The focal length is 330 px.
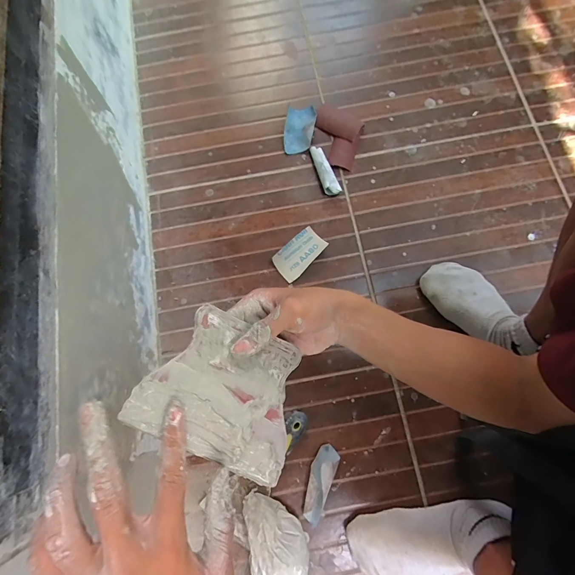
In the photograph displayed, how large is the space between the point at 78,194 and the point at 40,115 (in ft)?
0.298

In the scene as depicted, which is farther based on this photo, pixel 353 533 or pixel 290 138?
pixel 290 138

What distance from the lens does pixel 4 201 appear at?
12.05 inches

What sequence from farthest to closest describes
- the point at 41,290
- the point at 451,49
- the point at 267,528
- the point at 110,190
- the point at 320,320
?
1. the point at 451,49
2. the point at 110,190
3. the point at 267,528
4. the point at 41,290
5. the point at 320,320

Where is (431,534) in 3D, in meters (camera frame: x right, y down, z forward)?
(0.195, 0.335, 0.444)

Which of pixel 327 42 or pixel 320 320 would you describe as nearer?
pixel 320 320

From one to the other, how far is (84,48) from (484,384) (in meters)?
0.721

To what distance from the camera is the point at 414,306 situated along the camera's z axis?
575mm

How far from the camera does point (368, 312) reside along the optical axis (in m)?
0.318

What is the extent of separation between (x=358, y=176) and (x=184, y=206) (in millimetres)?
342

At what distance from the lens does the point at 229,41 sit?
73.8 cm

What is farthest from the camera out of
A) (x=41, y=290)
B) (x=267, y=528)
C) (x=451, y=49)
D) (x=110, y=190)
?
(x=451, y=49)

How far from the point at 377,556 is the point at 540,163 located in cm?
72.4

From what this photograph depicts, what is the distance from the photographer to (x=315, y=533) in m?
0.492

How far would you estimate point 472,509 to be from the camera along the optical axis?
442 mm

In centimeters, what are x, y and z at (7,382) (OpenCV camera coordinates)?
(-23.2, 7.9, 27.1)

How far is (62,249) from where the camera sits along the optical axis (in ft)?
1.228

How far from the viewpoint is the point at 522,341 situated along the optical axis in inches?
17.77

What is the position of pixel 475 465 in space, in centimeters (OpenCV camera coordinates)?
(29.0, 27.4, 50.6)

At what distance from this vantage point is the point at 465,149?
640 millimetres

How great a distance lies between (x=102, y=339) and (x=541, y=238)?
2.389ft

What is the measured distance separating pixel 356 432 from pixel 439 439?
128mm

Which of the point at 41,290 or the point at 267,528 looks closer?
the point at 41,290
